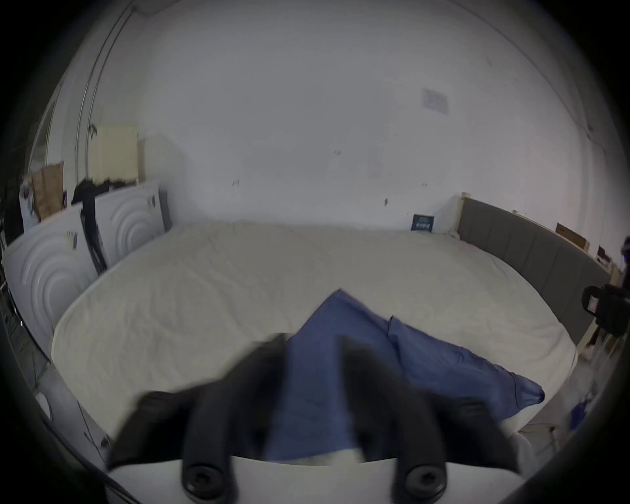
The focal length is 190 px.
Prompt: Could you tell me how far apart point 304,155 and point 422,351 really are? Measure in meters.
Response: 1.107 meters.

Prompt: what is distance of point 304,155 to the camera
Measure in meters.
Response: 1.027 meters.

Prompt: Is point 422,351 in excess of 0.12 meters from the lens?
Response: Yep.

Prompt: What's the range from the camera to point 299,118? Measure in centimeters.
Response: 93.1 centimeters.

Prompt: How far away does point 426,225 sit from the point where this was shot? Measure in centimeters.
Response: 118.8 centimeters.

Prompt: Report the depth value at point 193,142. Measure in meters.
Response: 0.961 meters.

